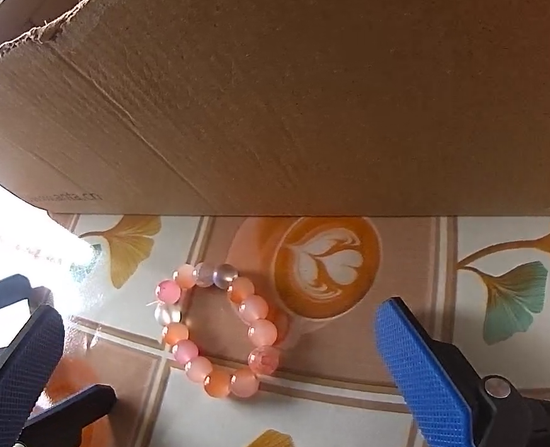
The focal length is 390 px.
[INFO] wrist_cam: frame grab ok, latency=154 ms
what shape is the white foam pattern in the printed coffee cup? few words layered heart shape
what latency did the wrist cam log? 154 ms
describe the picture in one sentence A loop of pink and orange beads lies on a patterned surface between two blue-padded gripper fingers, with a brown cardboard box behind it.
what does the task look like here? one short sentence The gripper seems to be about to pick up the beaded loop.
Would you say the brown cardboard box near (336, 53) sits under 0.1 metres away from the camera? yes
